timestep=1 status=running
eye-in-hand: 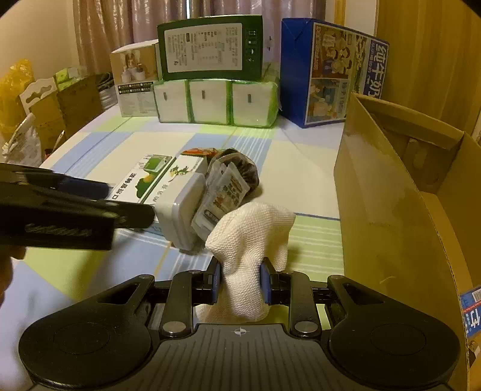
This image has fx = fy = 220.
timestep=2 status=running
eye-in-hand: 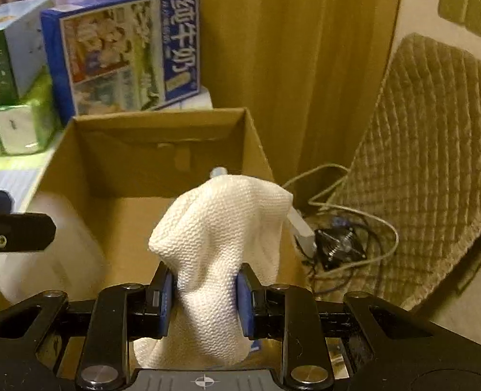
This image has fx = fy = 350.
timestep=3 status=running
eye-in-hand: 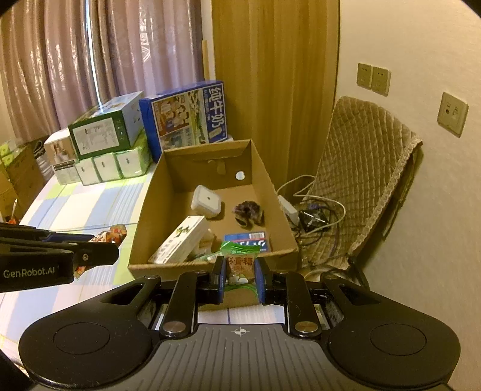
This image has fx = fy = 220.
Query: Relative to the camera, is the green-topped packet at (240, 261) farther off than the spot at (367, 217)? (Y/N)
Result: N
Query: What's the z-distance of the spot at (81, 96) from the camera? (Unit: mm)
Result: It's 1222 millimetres away.
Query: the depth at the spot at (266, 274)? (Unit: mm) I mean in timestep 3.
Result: Roughly 107 millimetres.
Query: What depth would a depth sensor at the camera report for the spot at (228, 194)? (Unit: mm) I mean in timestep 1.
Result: Its depth is about 239 millimetres.
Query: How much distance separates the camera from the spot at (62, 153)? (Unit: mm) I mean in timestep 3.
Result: About 585 millimetres.
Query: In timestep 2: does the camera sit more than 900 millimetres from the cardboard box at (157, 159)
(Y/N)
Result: N
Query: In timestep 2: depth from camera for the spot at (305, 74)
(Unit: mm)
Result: Depth: 807 millimetres.
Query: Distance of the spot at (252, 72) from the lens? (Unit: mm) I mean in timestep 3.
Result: 726 millimetres.
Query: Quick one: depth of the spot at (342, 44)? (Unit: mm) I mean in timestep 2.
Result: The spot at (342, 44) sits about 772 millimetres away.
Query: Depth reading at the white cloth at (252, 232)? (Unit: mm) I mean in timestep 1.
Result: Somewhere near 136 millimetres.
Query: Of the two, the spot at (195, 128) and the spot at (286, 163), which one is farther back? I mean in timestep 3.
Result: Looks like the spot at (286, 163).
